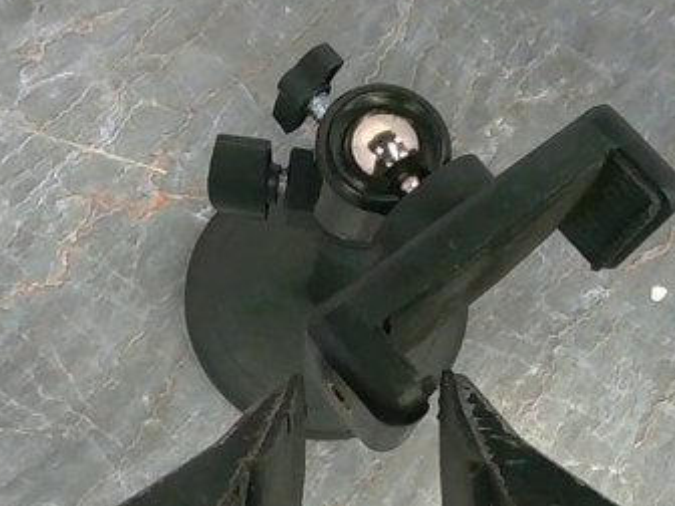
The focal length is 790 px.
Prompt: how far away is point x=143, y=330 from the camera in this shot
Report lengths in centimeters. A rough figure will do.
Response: 32

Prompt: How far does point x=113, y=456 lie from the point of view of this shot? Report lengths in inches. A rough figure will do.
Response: 12

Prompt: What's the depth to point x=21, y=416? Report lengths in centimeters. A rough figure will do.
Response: 31

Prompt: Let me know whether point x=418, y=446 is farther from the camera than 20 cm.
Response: yep

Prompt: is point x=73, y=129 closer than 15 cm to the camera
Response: nope

